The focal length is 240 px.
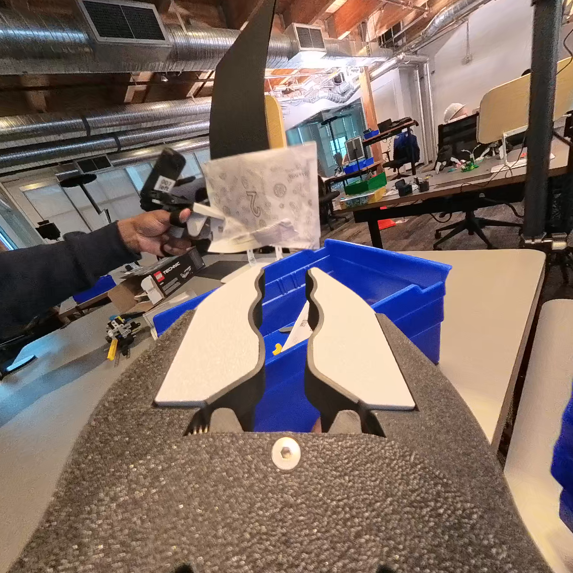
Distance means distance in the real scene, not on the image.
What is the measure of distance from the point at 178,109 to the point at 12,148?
2.777 metres

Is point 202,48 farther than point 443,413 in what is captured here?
Yes

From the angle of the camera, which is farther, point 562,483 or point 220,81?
point 220,81

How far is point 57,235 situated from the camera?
466.8cm

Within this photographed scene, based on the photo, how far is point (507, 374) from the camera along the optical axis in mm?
205

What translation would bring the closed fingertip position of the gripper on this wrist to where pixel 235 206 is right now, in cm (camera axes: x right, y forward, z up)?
(-8.4, 25.6, 12.5)

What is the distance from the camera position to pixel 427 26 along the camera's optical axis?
15.983ft

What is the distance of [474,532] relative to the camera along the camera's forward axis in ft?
0.134

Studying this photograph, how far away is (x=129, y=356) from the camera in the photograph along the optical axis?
0.488 m

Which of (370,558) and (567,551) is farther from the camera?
(567,551)

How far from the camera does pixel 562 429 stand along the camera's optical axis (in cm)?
13.0

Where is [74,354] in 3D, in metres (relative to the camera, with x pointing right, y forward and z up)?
(-0.538, 0.610, -0.174)

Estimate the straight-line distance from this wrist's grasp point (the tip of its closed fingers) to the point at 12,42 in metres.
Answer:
3.316

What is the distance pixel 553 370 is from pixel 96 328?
3.294ft

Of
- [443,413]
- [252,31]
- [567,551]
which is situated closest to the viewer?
[443,413]

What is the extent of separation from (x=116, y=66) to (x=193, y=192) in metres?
2.902

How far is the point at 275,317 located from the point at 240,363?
0.302 metres

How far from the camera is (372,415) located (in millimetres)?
62

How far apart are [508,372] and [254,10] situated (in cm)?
470.7

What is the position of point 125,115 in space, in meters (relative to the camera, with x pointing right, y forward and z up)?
(-2.828, 4.215, 3.006)

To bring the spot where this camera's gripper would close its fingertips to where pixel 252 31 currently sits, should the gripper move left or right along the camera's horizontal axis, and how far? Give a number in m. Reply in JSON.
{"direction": "left", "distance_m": 0.077}

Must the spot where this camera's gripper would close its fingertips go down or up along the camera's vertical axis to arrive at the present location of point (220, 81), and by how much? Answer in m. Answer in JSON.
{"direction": "up", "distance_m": 0.563}

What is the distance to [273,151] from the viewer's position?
1.073 feet

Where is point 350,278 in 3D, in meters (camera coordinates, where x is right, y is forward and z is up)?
(0.092, 0.344, 0.011)

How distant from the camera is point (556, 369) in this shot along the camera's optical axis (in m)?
0.266

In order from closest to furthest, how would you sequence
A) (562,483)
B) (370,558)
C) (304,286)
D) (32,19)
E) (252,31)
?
(370,558) < (562,483) < (304,286) < (252,31) < (32,19)

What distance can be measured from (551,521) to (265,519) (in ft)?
0.883
